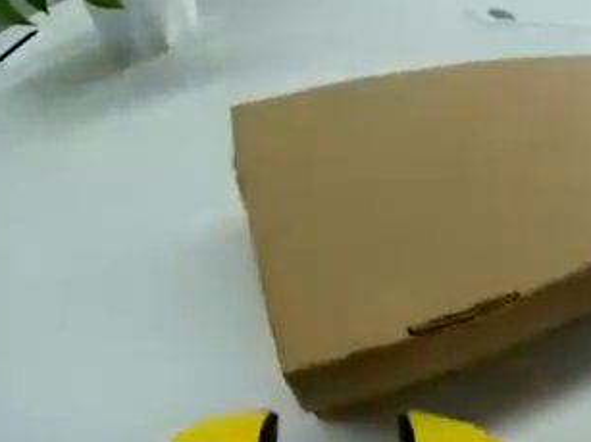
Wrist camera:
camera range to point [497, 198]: 159 mm.
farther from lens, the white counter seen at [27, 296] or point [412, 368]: The white counter seen at [27, 296].
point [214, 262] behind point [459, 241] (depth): 120 mm.
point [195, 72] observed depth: 433 mm.
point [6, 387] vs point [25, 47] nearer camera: Point [6, 387].
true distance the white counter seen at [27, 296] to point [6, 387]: 77 mm.
